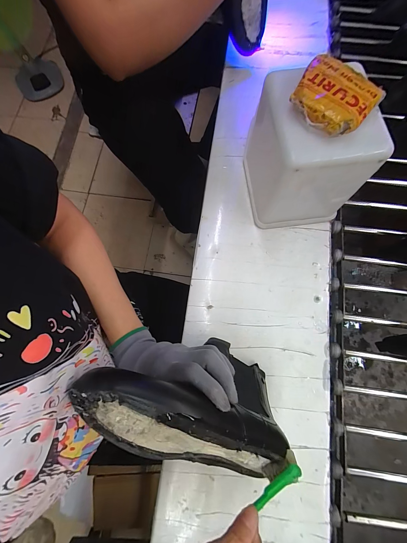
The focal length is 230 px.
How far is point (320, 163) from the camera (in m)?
0.28
